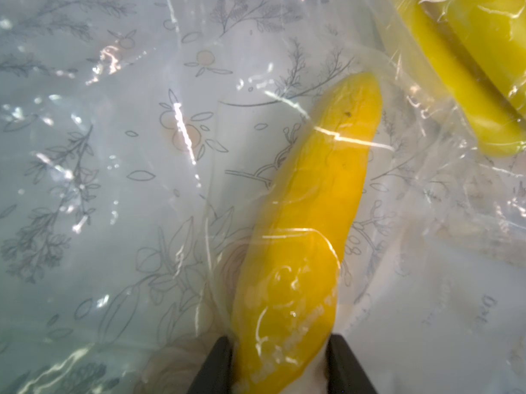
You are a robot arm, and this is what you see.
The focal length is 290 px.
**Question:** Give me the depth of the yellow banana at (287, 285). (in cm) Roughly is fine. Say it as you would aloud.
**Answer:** nine centimetres

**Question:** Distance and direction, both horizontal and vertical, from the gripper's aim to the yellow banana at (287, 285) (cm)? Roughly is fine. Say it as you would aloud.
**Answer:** zero centimetres to the right, two centimetres up

